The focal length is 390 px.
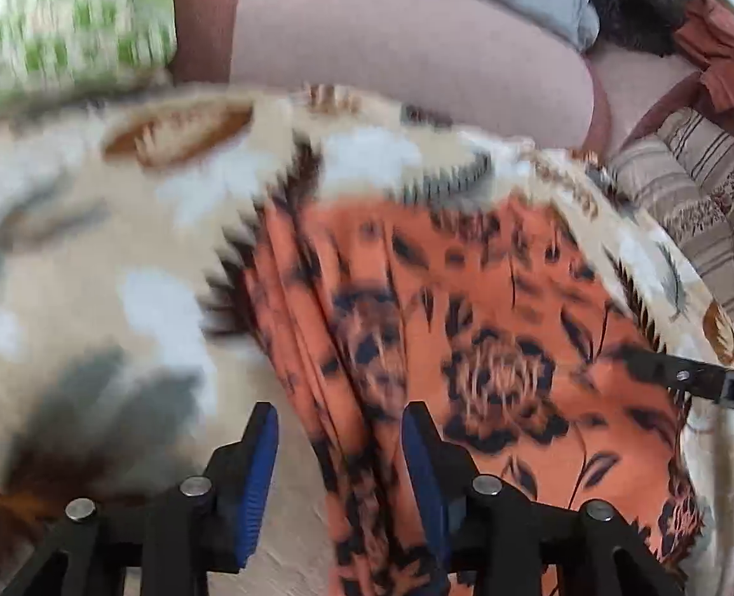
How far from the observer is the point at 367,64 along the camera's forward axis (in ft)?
1.464

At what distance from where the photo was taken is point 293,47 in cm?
40.7

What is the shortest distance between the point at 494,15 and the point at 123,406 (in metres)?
0.694

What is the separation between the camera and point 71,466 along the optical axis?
11.7 cm

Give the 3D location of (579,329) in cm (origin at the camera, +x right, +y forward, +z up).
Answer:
(13.2, 21.5, -1.8)

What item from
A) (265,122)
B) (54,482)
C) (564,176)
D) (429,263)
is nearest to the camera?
(54,482)

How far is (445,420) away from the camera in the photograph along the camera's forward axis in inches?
5.82

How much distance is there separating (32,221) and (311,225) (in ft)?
0.643

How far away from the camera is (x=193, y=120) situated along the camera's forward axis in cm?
31.2

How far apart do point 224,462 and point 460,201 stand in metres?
0.316

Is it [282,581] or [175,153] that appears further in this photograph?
[175,153]

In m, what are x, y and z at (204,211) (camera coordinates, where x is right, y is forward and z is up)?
(-0.107, 0.240, 0.058)

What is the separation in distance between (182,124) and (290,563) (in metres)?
0.346

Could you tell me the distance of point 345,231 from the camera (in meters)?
0.182

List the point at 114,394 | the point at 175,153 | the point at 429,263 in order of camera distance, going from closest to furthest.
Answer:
the point at 114,394, the point at 429,263, the point at 175,153

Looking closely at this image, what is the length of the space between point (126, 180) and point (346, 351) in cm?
21.6

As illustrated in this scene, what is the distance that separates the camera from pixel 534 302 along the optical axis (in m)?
0.216

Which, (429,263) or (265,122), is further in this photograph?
(265,122)

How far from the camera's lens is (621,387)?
0.635 feet

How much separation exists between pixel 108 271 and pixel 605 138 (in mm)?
840

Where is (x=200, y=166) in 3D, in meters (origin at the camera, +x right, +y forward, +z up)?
(-0.127, 0.270, 0.103)

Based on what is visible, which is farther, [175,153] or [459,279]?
[175,153]

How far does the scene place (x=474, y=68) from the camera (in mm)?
488
